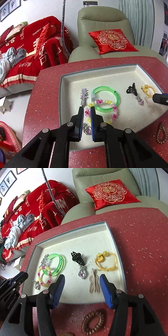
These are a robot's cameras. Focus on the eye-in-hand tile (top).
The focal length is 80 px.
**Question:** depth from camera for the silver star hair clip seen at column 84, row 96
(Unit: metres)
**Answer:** Approximately 0.211 metres.

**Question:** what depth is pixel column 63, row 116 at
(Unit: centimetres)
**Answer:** Approximately 16.2 centimetres.

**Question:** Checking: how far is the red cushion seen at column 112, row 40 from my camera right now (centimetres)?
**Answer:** Approximately 64.3 centimetres.

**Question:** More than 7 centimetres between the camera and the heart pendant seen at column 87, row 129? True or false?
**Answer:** True.

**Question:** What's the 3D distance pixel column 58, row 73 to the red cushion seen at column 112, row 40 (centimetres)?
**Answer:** Approximately 61.7 centimetres.

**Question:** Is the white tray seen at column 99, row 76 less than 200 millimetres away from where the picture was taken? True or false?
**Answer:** False.

